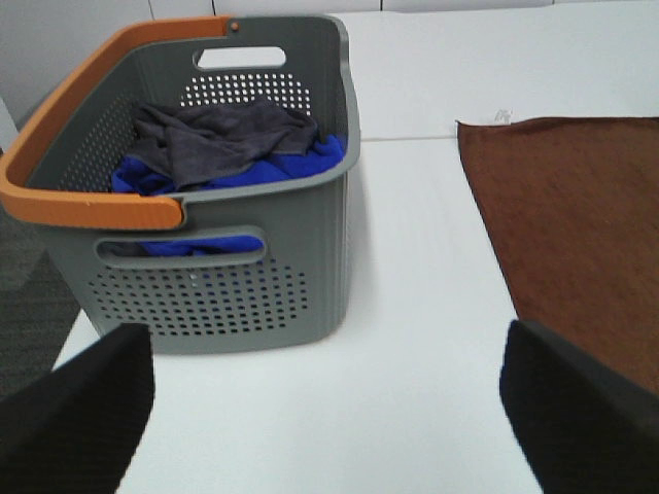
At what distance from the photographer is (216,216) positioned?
13.57 inches

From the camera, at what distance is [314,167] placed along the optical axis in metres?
0.58

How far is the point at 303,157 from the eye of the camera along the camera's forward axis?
599 mm

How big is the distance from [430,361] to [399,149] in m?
0.35

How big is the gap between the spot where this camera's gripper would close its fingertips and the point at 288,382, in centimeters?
33.6

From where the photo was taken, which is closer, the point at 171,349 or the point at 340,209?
the point at 340,209

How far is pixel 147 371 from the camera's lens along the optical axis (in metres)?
0.12

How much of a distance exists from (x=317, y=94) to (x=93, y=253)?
1.240ft

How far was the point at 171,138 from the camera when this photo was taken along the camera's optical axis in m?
0.62

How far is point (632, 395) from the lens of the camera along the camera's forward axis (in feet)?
0.28

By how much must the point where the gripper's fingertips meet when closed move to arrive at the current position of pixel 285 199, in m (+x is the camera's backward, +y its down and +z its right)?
(-0.222, -0.049, -0.028)

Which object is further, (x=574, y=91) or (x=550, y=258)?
(x=574, y=91)

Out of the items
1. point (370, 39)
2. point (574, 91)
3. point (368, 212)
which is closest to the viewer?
point (368, 212)

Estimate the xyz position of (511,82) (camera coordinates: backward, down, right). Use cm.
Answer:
(-85.1, -23.6, 30.6)

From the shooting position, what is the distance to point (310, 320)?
44.3cm

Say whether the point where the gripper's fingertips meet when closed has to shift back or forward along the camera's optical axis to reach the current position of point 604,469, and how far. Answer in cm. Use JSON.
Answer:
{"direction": "back", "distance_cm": 3.8}

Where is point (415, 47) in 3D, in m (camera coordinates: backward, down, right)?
(-0.986, -0.342, 0.170)

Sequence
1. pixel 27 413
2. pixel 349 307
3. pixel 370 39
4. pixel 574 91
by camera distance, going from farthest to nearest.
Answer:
pixel 370 39
pixel 574 91
pixel 349 307
pixel 27 413

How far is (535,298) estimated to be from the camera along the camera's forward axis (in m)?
0.49

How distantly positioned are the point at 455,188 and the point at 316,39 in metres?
0.25

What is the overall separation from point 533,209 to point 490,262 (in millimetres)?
111

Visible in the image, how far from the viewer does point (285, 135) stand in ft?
2.04

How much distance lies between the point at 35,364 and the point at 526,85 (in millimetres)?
1257

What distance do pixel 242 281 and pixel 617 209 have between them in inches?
17.72

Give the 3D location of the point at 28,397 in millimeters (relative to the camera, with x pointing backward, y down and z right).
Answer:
(-84, 28, -49)

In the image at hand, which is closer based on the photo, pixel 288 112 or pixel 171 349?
pixel 171 349

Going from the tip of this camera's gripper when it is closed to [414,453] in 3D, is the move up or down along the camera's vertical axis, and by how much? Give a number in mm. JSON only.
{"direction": "down", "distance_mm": 141}
